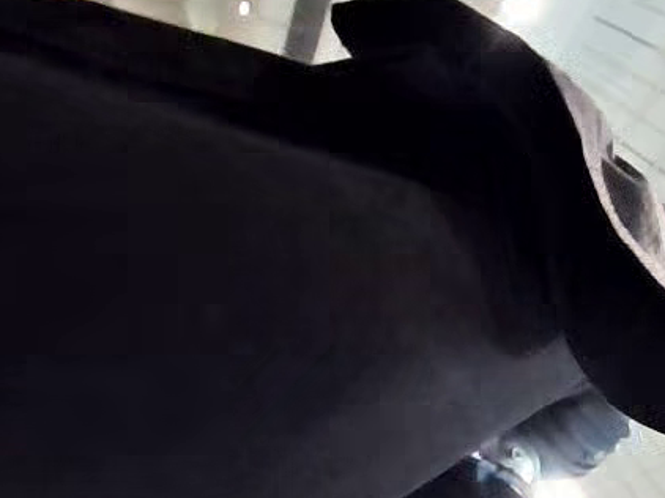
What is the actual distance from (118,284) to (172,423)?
0.076 feet

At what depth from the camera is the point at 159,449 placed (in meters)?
0.08

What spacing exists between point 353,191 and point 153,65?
4.8 cm

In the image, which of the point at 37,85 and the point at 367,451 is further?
the point at 367,451

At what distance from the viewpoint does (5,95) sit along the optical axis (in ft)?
0.23

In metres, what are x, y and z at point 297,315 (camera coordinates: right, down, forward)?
(-0.006, 0.011, 0.083)

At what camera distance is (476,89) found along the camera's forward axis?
0.11 m

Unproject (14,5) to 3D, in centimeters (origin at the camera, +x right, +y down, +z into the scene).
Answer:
(-5.8, -4.5, 8.8)

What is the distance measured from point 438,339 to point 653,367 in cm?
3.6

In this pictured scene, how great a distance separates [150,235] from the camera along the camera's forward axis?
71 mm

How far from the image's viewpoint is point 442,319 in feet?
0.30

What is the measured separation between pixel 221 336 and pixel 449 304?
0.05 metres

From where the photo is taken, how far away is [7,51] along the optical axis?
8.0 cm

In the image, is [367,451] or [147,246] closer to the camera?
[147,246]

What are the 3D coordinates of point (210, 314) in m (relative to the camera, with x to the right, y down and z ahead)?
(-0.018, 0.009, 0.069)

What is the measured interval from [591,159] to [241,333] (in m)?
0.08

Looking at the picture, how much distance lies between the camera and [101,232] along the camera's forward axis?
0.06 metres

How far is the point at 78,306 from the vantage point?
0.07 meters

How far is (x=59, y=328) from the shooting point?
2.71 inches

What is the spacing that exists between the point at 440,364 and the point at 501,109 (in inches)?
2.40
